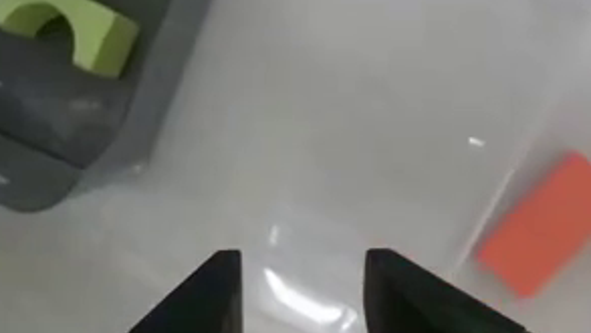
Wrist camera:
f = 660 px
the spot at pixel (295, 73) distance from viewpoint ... 30.8 centimeters
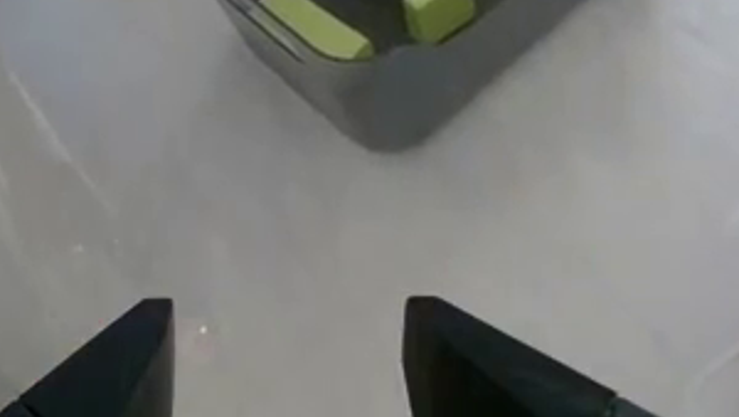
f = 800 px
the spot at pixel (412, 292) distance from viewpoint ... 32.5 centimeters
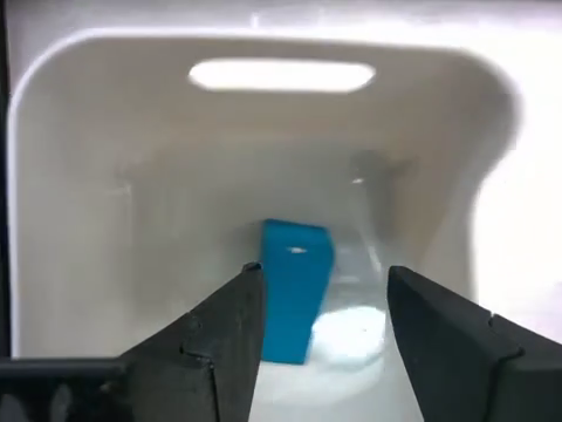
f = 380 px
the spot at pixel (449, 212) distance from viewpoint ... 19.7 centimeters
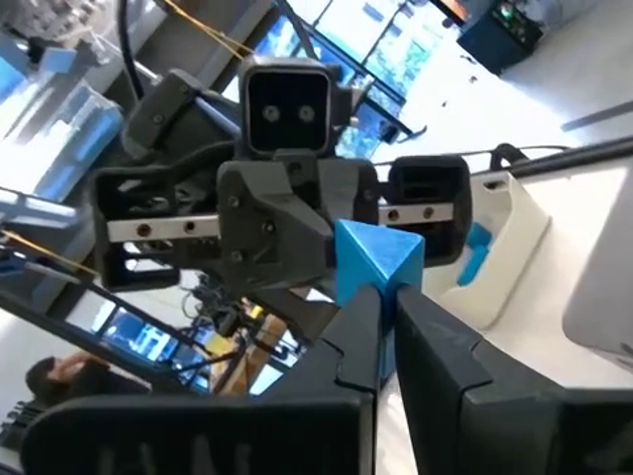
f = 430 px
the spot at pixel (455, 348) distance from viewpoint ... 7.0 centimeters
